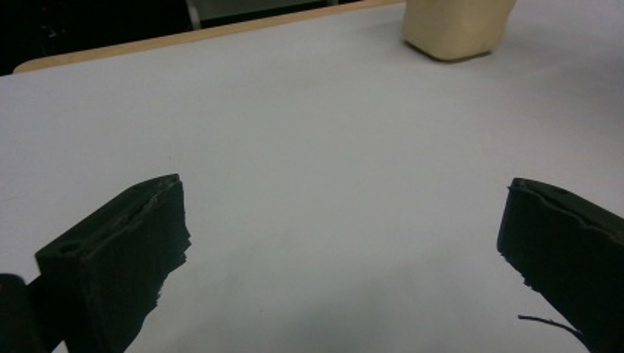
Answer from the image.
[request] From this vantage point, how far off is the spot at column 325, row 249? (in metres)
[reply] 0.164 metres
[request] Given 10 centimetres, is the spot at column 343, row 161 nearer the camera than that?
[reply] no
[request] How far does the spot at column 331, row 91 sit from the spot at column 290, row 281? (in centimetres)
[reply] 18.0 centimetres
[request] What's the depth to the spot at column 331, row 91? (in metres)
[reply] 0.279 metres
